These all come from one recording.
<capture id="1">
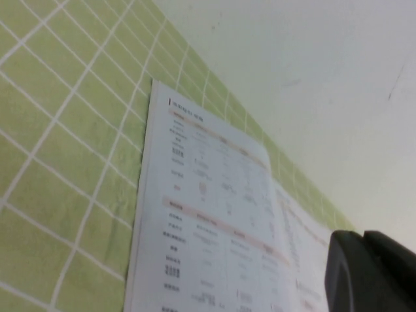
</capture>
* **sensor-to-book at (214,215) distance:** 37.9 cm
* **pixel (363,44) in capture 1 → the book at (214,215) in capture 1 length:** 36.1 cm
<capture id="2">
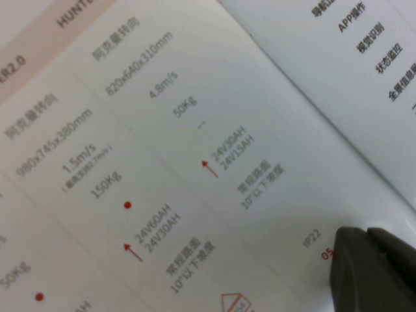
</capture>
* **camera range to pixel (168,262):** 10.9 cm
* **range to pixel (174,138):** 11.3 cm
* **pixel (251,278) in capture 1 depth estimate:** 36.8 cm
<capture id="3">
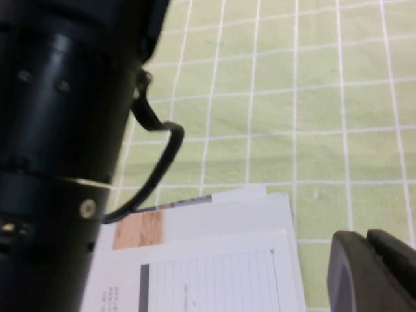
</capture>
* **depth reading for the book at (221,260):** 33.3 cm
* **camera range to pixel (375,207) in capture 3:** 32.2 cm
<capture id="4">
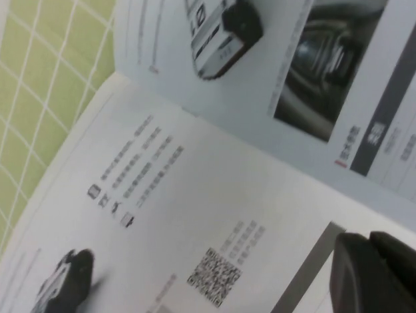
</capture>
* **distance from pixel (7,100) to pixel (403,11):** 38.3 cm
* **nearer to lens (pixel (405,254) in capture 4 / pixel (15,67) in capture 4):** Pixel (405,254) in capture 4
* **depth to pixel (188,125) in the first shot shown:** 43.8 cm
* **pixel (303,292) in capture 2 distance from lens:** 11.6 cm
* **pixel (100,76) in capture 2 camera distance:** 11.0 cm
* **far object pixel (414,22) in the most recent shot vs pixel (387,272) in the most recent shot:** Pixel (414,22) in the most recent shot
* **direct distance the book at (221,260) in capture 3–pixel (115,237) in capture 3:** 10.8 cm
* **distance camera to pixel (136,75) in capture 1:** 41.5 cm
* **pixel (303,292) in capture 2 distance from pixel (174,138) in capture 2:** 5.9 cm
